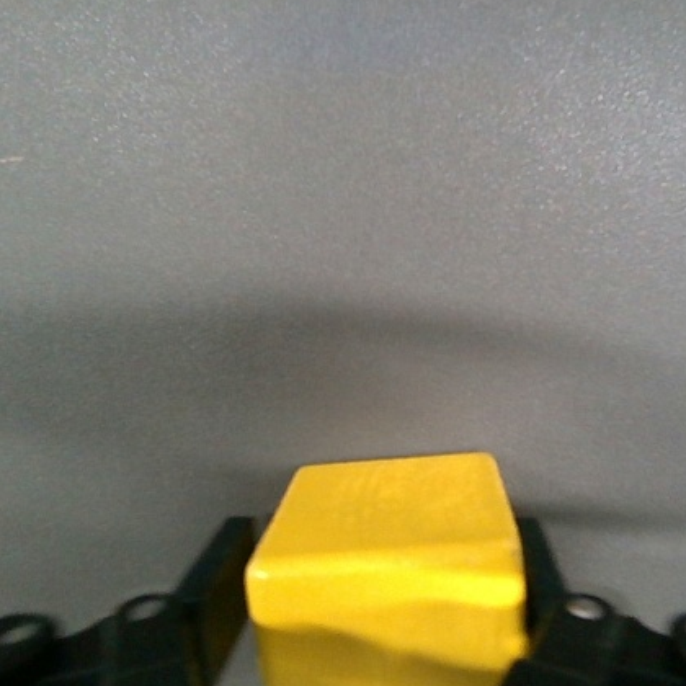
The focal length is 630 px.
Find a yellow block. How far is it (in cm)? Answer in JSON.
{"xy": [384, 577], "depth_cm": 11.3}
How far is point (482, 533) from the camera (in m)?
0.121
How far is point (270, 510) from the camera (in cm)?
16.2
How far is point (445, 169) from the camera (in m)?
0.151
